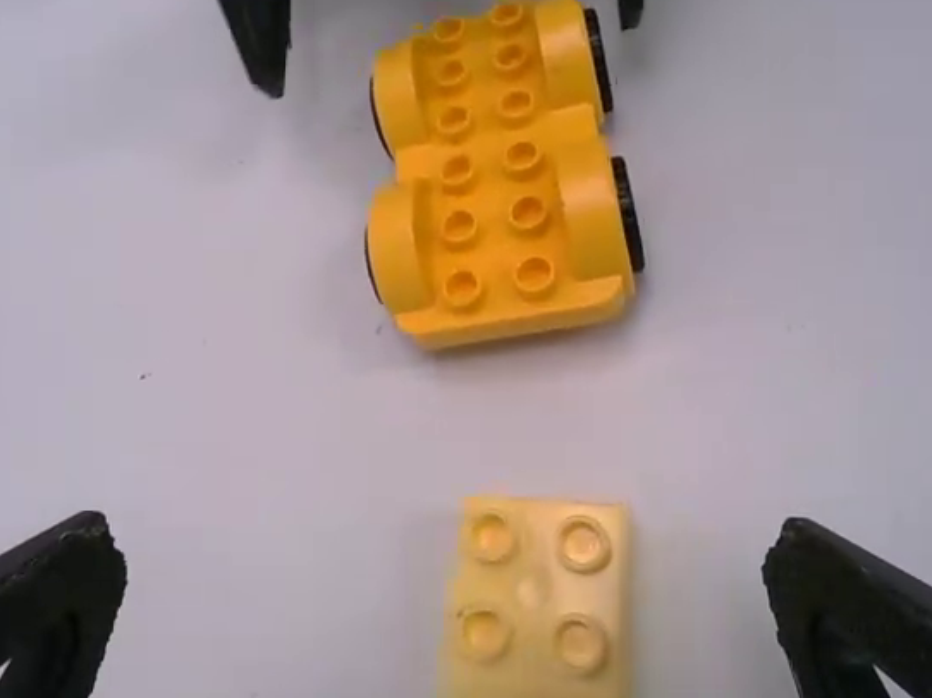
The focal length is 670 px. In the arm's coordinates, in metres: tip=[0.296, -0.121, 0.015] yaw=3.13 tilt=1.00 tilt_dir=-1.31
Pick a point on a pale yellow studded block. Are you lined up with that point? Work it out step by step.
Pale yellow studded block: at (535, 633)
Where the gripper would land if it went straight down: (510, 577)
Offset right in the image ~ 0.004 m
Offset up in the image ~ -0.009 m
Image right, in the arm's axes = (cos(yaw), sin(yaw)) = (cos(3.13), sin(3.13)) = (-1.000, 0.012)
Image up, in the arm's axes = (-sin(yaw), cos(yaw)) = (-0.012, -1.000)
Move = offset right * image right + offset up * image up = 0.004 * (-1.000, 0.012) + (-0.009) * (-0.012, -1.000) = (-0.004, 0.009) m
Target = tip + move = (0.296, -0.121) + (-0.004, 0.009) = (0.292, -0.112) m
Length of the move = sqrt((-0.004)**2 + 0.009**2) = 0.010 m
Lined up (within 0.02 m)? 0.010 < 0.02, so yes
